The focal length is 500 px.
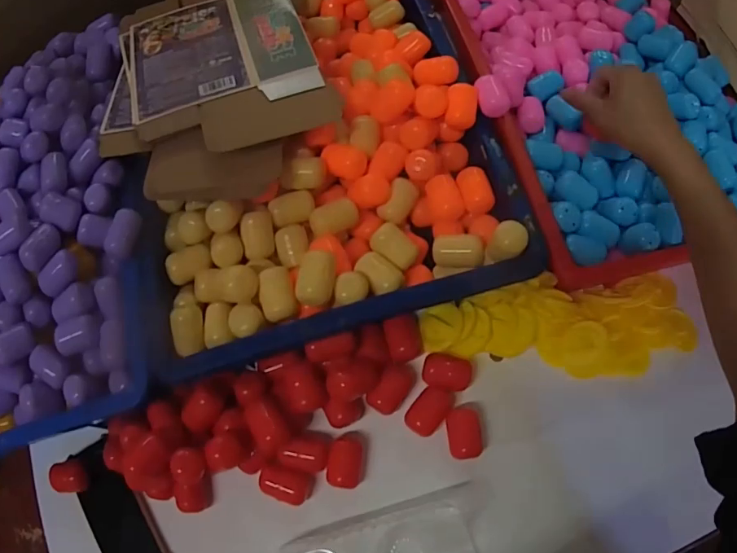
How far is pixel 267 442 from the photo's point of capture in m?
0.408

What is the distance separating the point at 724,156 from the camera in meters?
0.426

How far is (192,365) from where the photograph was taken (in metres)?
0.425

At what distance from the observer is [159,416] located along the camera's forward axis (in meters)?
0.414

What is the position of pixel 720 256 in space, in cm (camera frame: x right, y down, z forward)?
(24.1, -2.0, 28.5)

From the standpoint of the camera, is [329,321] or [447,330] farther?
[447,330]

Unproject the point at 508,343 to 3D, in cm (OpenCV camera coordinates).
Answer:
(13.1, 6.3, 45.6)

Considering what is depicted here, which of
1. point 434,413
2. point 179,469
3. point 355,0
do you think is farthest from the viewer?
point 355,0

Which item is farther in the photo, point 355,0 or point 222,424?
point 355,0

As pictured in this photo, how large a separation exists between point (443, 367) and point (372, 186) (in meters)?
0.184

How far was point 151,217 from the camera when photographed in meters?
0.467

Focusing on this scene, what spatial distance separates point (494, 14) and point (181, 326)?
54.8cm

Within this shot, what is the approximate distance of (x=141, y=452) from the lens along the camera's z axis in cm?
38.1

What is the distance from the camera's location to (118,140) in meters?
0.441

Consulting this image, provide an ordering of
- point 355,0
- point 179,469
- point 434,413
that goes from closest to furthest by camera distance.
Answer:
point 179,469 < point 434,413 < point 355,0

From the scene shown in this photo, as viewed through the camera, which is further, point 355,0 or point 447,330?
point 355,0

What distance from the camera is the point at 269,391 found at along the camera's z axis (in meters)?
0.439

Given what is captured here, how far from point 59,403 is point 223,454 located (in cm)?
18.3

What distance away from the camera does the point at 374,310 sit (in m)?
0.426

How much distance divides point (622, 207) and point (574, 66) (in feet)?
0.659

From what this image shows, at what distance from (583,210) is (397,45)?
27.6 cm

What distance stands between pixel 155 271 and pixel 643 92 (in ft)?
1.499

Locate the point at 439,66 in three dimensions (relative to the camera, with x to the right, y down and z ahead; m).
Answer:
(0.065, -0.226, 0.503)
